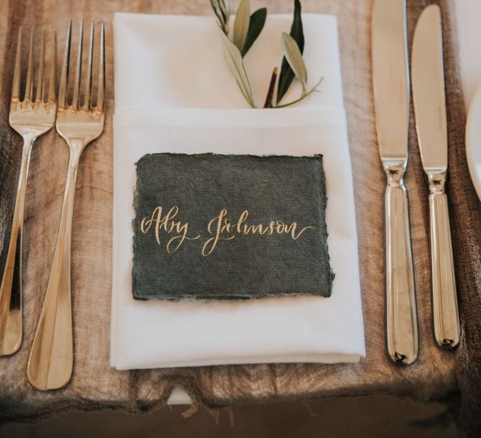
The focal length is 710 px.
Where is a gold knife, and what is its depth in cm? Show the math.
Position in the image: (436, 167)
Endpoints: (424, 9), (446, 347)
Size in the image = √((446 - 424)² + (347 - 9)²) = 339 px
True size ≈ 19.8 cm
Depth = focal length × true size / size in the image = 710 × 19.8 / 339 = 41.5 cm
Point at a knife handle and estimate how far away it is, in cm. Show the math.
Position in the image: (399, 271)
Endpoints: (394, 166), (403, 363)
Size in the image = √((403 - 394)² + (363 - 166)²) = 197 px
True size ≈ 10.7 cm
Depth = focal length × true size / size in the image = 710 × 10.7 / 197 = 38.6 cm
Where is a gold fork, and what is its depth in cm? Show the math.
Position in the image: (59, 290)
Endpoints: (47, 388), (92, 22)
Size in the image = √((92 - 47)² + (388 - 22)²) = 369 px
True size ≈ 19.4 cm
Depth = focal length × true size / size in the image = 710 × 19.4 / 369 = 37.3 cm
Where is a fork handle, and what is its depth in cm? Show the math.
Position in the image: (57, 303)
Endpoints: (46, 390), (74, 147)
Size in the image = √((74 - 46)² + (390 - 147)²) = 245 px
True size ≈ 12.6 cm
Depth = focal length × true size / size in the image = 710 × 12.6 / 245 = 36.5 cm
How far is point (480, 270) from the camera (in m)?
0.381
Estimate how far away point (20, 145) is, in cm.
40.5
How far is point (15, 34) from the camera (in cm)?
42.9
